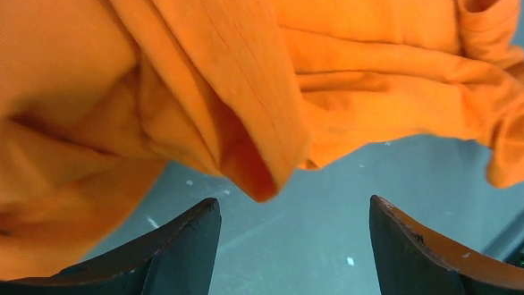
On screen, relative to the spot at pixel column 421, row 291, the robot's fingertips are higher.
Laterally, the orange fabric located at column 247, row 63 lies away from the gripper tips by 16 mm to the left.
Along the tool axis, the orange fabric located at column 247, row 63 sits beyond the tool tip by 18 mm.
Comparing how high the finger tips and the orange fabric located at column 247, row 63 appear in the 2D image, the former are lower.
